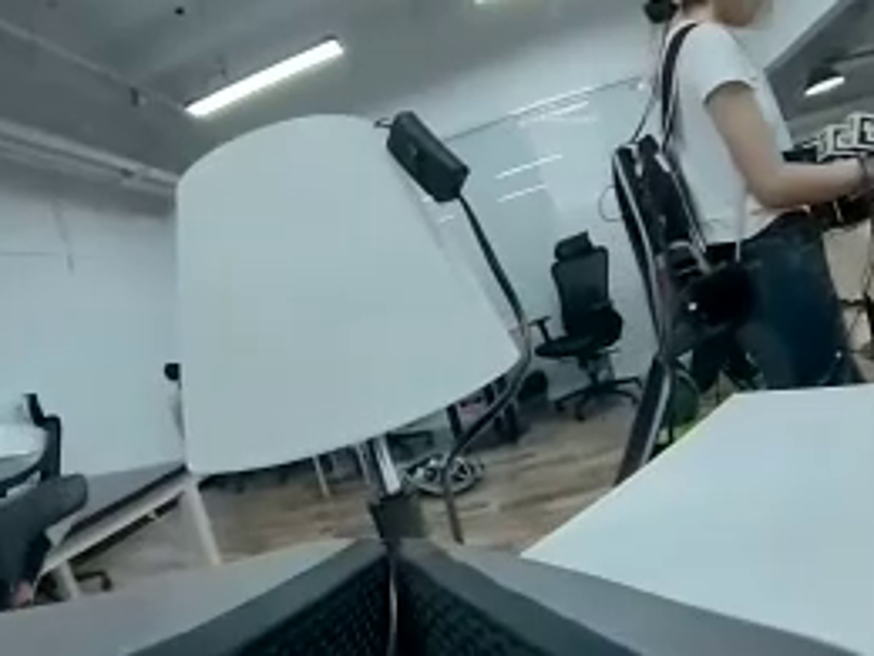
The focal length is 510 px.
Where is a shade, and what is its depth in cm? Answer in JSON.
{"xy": [331, 324], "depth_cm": 24.0}
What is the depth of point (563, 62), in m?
4.086
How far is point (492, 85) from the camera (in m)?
4.249
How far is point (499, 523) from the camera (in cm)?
216.6
